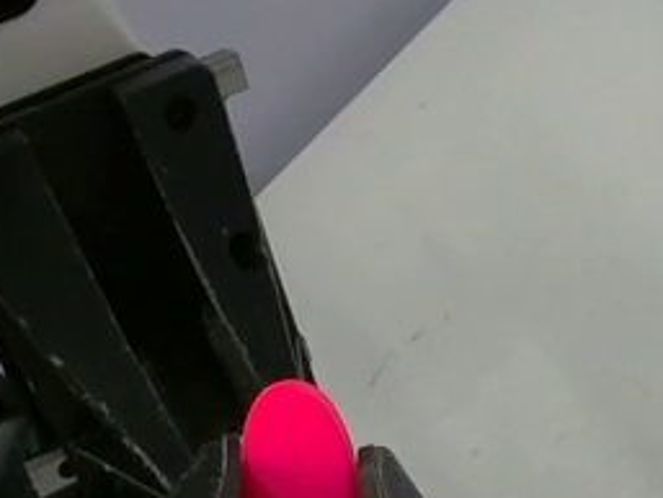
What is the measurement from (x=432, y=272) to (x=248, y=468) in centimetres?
46.1

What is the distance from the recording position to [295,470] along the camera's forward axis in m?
0.130

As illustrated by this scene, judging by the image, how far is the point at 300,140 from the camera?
831 millimetres

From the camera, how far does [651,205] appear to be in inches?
19.43

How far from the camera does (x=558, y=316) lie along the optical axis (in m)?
0.495

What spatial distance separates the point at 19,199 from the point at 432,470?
13.03 inches

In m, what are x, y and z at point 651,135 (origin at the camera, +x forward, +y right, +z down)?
(0.522, 0.163, -0.057)

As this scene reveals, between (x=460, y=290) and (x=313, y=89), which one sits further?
(x=313, y=89)

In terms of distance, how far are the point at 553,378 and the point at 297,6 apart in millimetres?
406

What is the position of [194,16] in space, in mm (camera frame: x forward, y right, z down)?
(758, -102, -171)

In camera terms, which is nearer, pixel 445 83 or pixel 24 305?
pixel 24 305

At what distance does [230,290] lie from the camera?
0.217m

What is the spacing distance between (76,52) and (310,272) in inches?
18.03

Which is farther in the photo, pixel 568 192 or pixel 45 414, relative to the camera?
pixel 568 192

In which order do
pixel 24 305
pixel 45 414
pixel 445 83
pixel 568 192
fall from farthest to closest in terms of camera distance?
pixel 445 83, pixel 568 192, pixel 45 414, pixel 24 305

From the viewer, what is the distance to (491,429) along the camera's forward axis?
1.584ft

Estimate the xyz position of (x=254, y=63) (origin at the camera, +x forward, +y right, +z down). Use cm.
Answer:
(78.9, -6.0, -14.3)

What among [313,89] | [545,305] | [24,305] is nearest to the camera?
[24,305]

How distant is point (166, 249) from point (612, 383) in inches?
10.85

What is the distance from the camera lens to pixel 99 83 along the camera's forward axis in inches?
8.69

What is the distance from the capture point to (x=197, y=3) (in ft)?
2.475

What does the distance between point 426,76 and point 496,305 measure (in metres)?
0.241

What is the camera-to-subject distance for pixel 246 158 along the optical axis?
82.8 centimetres
